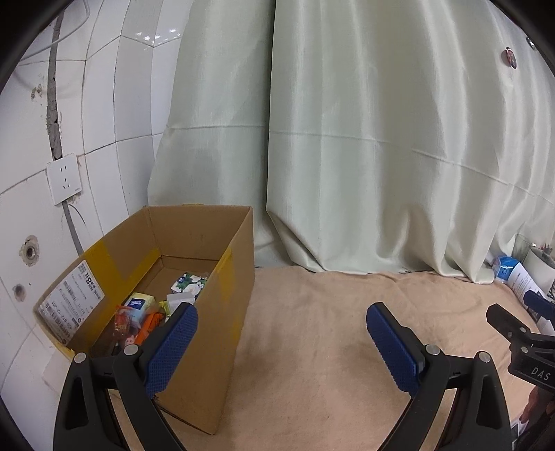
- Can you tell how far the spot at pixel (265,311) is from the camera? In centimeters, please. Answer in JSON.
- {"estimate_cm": 34.8}
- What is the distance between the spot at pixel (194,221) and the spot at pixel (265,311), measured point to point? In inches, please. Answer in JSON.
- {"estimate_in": 8.7}
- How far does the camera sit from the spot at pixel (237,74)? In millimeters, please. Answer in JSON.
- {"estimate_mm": 294}
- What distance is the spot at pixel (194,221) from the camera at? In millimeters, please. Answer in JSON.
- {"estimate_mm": 405}
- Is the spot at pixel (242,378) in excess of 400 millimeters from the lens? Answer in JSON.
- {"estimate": false}
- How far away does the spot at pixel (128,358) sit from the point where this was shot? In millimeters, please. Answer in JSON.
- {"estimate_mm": 55}
